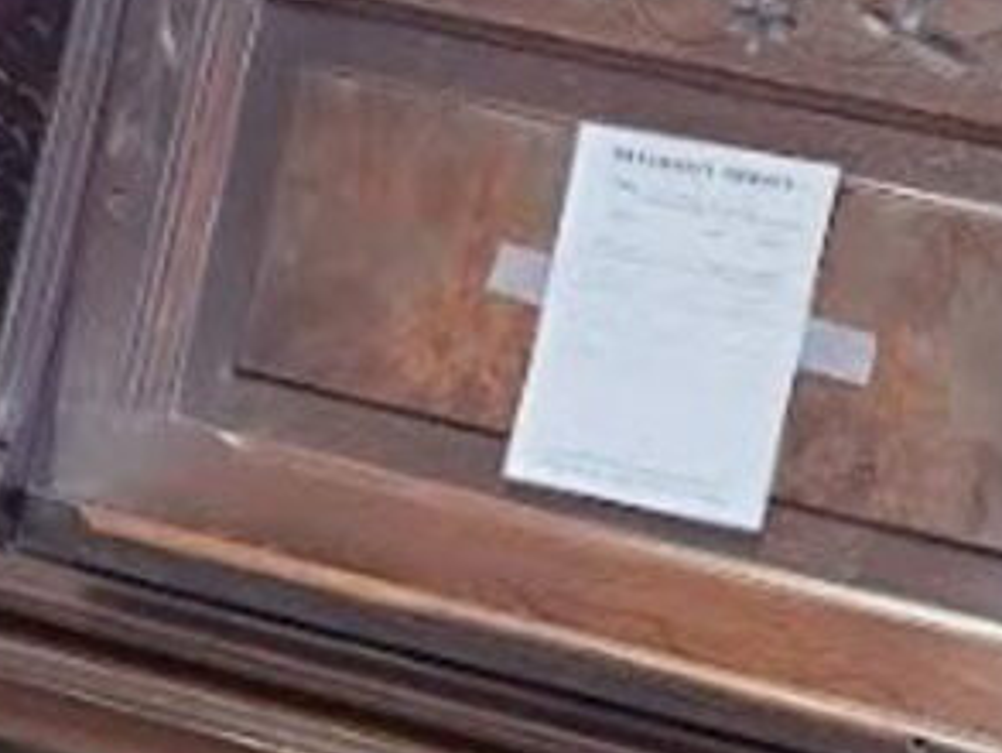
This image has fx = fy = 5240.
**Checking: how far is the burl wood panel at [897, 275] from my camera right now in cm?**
219 cm

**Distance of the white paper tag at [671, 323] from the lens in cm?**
222 cm

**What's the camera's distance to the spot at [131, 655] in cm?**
229 cm

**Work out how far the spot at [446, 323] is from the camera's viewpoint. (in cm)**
227 cm

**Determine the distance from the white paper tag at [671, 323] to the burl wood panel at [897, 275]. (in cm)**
10 cm

